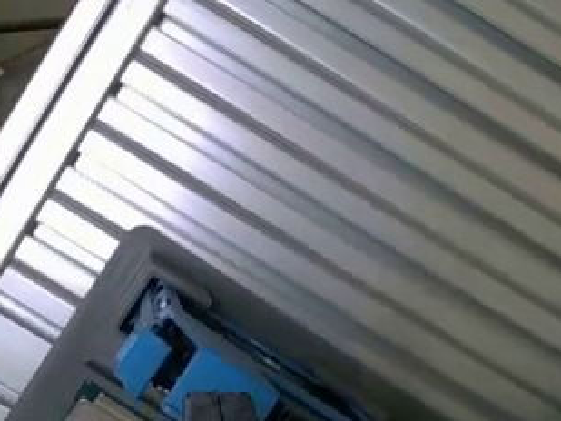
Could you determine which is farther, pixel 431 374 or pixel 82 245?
pixel 431 374

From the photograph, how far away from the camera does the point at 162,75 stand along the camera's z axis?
1.147 feet

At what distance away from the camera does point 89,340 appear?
33.9 cm

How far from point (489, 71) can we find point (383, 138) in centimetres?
6.3

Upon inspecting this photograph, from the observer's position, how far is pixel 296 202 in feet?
1.188

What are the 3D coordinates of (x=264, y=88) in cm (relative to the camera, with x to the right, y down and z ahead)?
(-0.9, -6.1, 35.9)

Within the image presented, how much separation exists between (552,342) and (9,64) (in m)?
0.931

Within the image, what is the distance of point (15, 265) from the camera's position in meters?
0.341

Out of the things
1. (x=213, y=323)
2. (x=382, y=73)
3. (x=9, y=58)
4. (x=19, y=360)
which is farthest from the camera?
(x=9, y=58)

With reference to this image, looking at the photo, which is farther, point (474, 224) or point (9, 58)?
point (9, 58)

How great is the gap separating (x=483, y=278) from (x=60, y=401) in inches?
8.63

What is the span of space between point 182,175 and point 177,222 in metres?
0.024

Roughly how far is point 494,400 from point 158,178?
204 millimetres

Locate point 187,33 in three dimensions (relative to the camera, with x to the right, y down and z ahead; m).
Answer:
(-0.046, -0.088, 0.352)

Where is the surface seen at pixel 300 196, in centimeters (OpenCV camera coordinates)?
(0.9, -0.7, 36.2)

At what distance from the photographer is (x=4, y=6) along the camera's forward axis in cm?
114.1

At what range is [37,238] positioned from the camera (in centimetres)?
34.2

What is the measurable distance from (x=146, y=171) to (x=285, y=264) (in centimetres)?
8.3

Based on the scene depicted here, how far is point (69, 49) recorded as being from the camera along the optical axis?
1.120 feet

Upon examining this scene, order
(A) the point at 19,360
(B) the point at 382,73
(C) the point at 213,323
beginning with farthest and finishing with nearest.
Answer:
(B) the point at 382,73 > (A) the point at 19,360 > (C) the point at 213,323

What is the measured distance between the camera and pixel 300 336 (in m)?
0.358

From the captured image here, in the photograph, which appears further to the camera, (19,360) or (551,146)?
(551,146)

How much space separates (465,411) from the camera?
0.381 m
